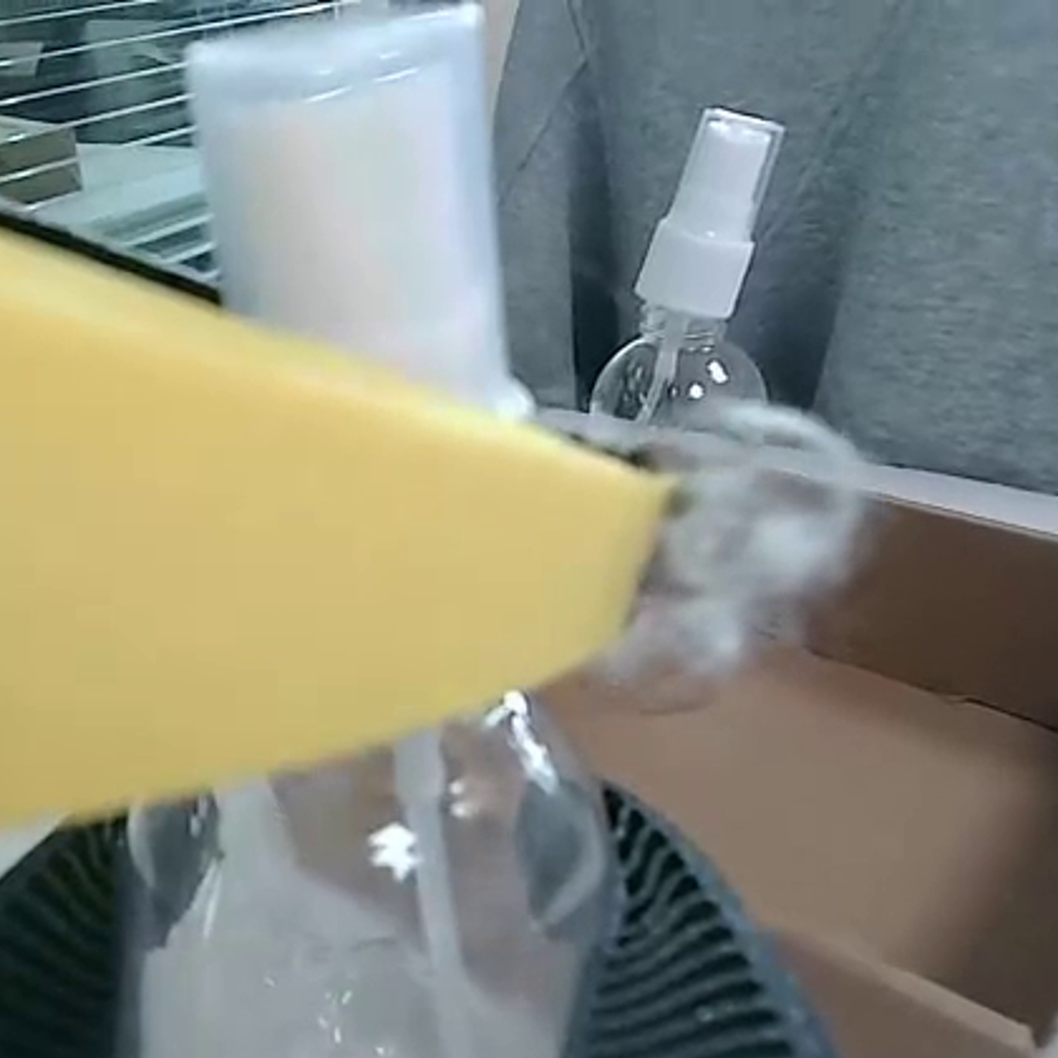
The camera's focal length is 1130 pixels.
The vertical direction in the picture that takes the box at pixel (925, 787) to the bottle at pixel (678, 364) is up.
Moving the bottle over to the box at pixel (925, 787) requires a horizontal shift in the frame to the right.
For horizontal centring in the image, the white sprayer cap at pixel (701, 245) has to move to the left.
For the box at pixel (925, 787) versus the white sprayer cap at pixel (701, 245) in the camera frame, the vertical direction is down.
